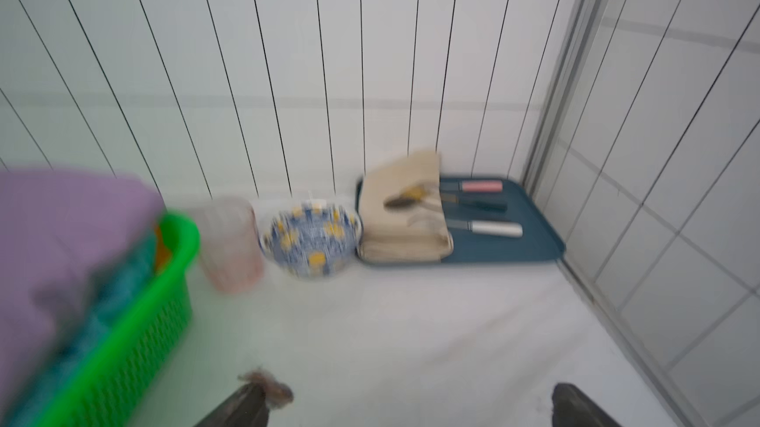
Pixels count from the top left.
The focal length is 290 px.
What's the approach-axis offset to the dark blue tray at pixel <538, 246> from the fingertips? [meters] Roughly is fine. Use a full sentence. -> The along-axis distance from the fingertips to the dark blue tray at pixel <538, 246> works out to 0.34 meters.
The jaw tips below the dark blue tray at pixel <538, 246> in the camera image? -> Yep.
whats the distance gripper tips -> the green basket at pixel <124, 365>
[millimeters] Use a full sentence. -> The distance separating the green basket at pixel <124, 365> from the fingertips is 254 millimeters.
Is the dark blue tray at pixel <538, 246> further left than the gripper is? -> Nope.
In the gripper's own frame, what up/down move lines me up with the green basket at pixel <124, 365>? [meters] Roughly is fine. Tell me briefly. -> Shift 0.09 meters down.
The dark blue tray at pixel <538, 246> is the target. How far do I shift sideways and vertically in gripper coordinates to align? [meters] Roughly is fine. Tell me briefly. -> Go 0.19 meters to the right and 0.13 meters down.
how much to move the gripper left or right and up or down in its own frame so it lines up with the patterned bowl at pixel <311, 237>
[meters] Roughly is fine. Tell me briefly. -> Shift 0.14 meters to the left and 0.10 meters down.
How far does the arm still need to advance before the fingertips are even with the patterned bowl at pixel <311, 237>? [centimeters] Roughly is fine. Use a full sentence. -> Along the gripper's pointing direction, the patterned bowl at pixel <311, 237> lies ahead of the fingertips by 29 centimeters.
